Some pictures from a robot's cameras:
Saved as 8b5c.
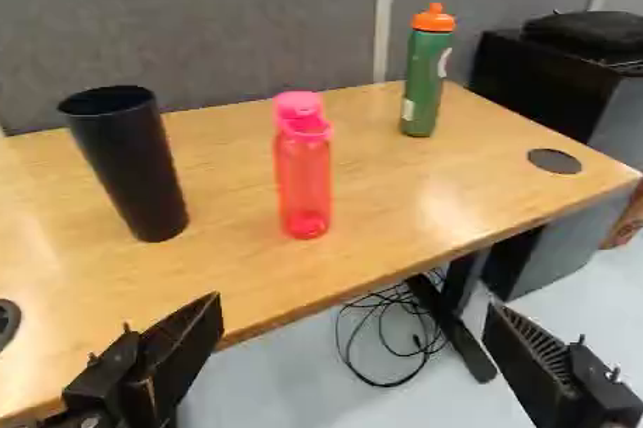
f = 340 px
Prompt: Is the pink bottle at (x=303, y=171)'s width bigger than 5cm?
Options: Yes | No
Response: Yes

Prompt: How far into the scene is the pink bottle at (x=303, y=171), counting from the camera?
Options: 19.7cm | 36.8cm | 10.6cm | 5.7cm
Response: 36.8cm

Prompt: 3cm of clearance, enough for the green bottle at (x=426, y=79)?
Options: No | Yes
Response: No

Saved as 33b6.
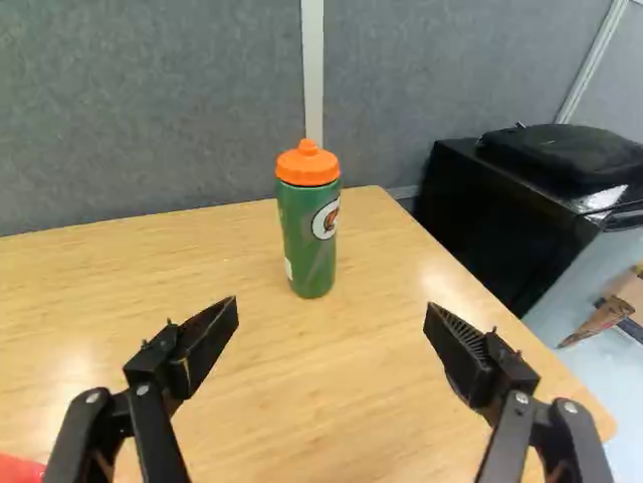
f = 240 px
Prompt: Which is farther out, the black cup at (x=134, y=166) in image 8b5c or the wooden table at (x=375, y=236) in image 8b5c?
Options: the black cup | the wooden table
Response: the wooden table

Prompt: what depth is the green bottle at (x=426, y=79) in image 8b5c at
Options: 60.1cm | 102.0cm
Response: 60.1cm

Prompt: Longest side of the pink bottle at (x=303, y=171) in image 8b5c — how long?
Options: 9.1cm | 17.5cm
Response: 17.5cm

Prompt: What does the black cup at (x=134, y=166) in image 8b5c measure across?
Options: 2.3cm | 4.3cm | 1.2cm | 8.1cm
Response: 8.1cm

